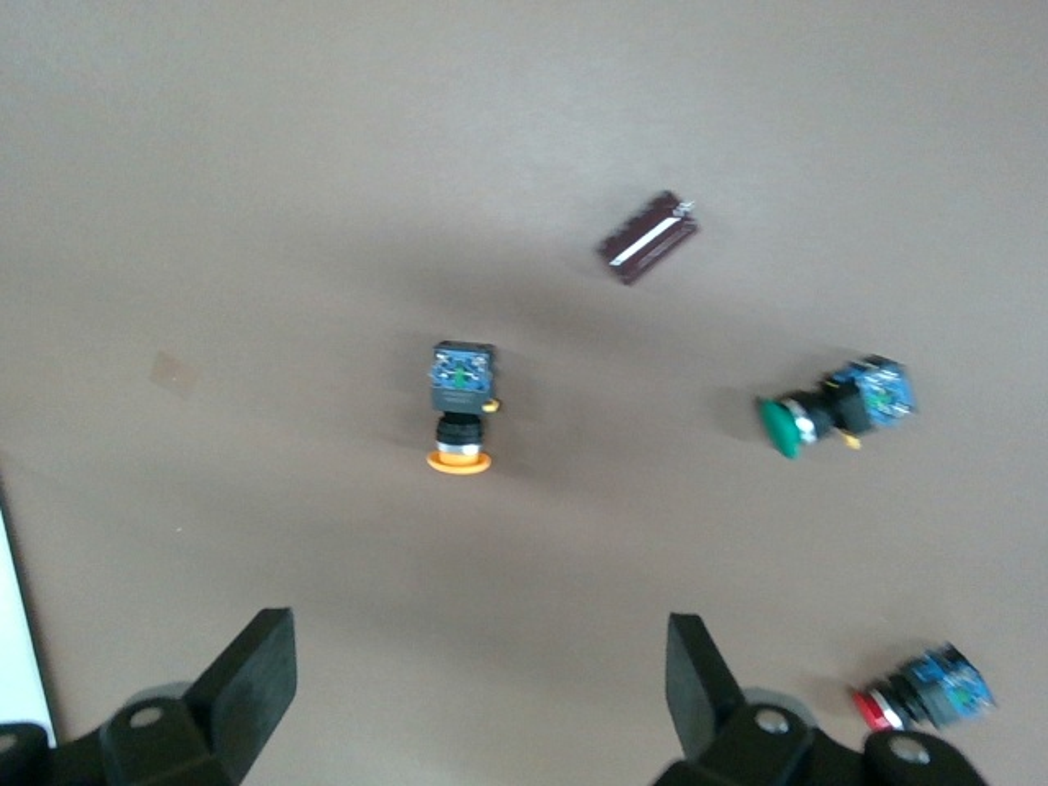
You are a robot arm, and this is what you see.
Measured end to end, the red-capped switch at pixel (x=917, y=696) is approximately 77 millimetres.
